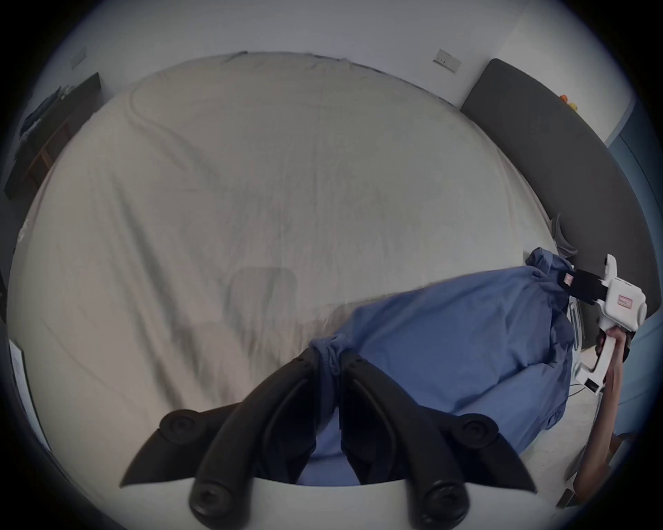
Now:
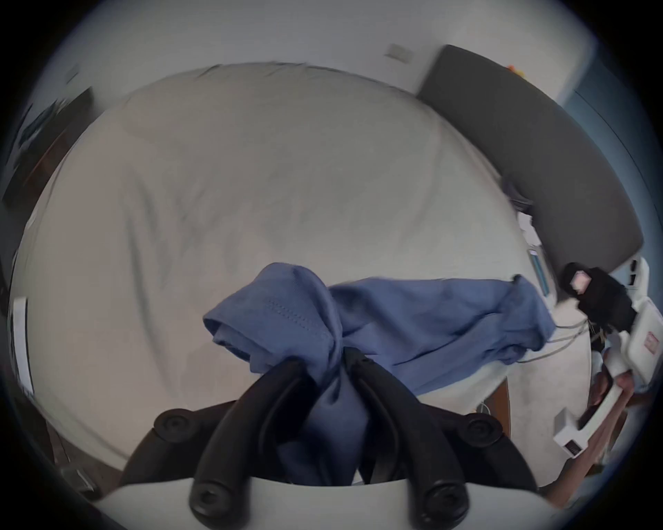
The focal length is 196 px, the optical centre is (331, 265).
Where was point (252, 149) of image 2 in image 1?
[343, 176]
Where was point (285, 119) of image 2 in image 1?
[367, 128]
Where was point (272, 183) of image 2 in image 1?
[394, 257]
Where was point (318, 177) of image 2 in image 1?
[444, 246]
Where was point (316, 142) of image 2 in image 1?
[422, 177]
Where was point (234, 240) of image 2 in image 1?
hidden
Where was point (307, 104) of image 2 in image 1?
[381, 107]
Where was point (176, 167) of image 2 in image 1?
[206, 190]
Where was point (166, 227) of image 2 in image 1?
[211, 342]
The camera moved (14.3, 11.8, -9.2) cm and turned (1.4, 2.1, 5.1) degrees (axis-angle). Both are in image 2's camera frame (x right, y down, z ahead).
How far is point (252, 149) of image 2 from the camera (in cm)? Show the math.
Same point in image 1: (343, 176)
Lens distortion: too large to triangulate
Estimated depth ≈ 30.5 cm
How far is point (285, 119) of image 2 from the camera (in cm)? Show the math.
Same point in image 1: (367, 128)
Lens distortion: too large to triangulate
Estimated depth ≈ 38.0 cm
